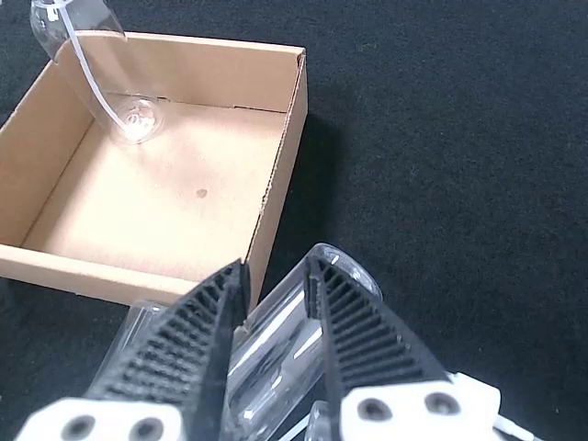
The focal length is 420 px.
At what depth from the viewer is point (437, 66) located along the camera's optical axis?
28.0 cm

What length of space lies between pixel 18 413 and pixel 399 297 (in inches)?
7.77

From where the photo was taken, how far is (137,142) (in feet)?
0.91

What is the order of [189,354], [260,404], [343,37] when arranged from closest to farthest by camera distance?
[189,354], [260,404], [343,37]

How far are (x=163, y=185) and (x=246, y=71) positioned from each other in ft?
0.28

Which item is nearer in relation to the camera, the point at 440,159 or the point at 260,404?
the point at 260,404

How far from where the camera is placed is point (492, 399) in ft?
0.57

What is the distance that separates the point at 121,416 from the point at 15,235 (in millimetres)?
206

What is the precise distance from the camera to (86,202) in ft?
0.85

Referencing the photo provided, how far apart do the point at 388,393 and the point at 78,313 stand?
0.650ft

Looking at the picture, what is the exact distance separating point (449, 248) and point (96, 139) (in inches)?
9.23

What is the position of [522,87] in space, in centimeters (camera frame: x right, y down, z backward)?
(14.6, -8.1, -26.2)

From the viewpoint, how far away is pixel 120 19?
34.5 cm

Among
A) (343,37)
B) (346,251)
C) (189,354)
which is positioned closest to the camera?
(189,354)

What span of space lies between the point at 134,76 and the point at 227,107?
0.205ft

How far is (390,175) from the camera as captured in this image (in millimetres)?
244

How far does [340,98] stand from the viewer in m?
0.28

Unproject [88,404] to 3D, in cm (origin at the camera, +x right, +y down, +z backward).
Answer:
(-3.7, 3.5, -7.7)

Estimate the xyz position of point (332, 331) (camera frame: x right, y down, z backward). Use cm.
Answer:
(1.0, 2.8, -10.1)

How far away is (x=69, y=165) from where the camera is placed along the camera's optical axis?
0.901 ft

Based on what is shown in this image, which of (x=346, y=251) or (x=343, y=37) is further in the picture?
(x=343, y=37)

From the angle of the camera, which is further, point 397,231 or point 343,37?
point 343,37

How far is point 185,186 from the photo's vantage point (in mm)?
256
